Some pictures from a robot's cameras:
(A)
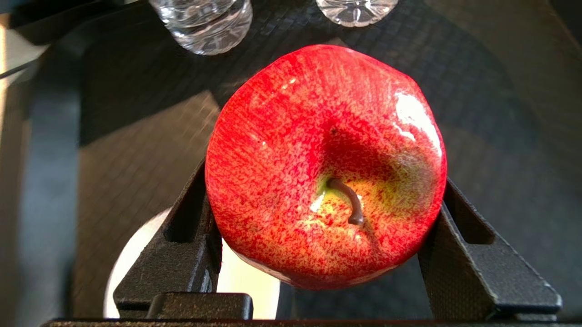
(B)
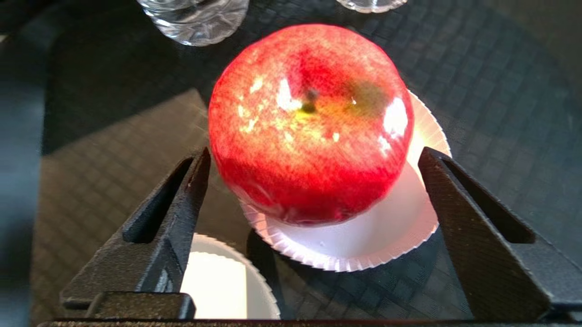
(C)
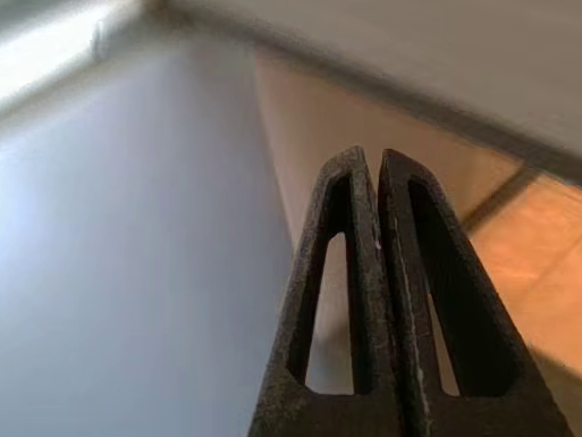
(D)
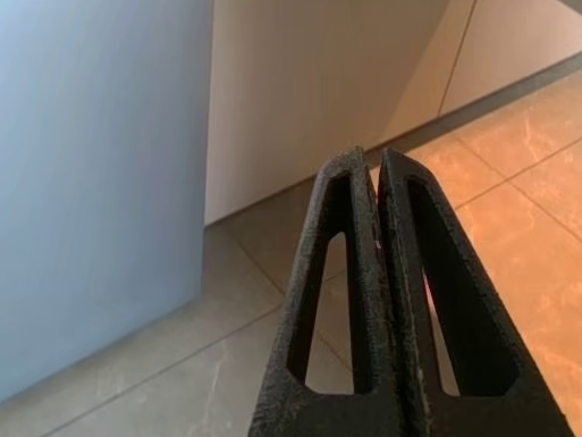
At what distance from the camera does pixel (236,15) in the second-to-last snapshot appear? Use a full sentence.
Relative to the camera, pixel (236,15) in the second-to-last snapshot sits at a depth of 644 millimetres.
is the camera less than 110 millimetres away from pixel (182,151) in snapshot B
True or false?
false
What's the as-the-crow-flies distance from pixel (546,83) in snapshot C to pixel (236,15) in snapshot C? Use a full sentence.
The distance separating pixel (546,83) in snapshot C and pixel (236,15) in snapshot C is roughly 307 millimetres.
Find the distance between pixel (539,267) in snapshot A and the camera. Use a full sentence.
The camera is separated from pixel (539,267) in snapshot A by 159 millimetres.
